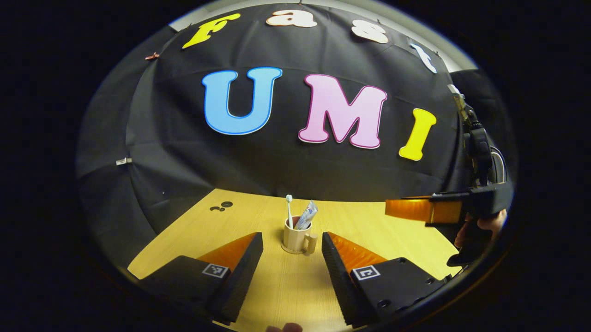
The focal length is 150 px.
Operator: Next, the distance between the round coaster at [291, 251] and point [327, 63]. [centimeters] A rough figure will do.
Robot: Around 79 centimeters.
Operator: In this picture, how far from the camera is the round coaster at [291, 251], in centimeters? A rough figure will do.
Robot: About 39 centimeters.
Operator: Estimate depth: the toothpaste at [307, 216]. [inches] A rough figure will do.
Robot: Depth: 15 inches.
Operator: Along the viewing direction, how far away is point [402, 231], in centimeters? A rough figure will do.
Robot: Maybe 46 centimeters.
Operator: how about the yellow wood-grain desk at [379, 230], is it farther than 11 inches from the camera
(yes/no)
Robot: Yes.
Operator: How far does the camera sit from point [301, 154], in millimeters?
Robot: It's roughly 604 millimeters from the lens.
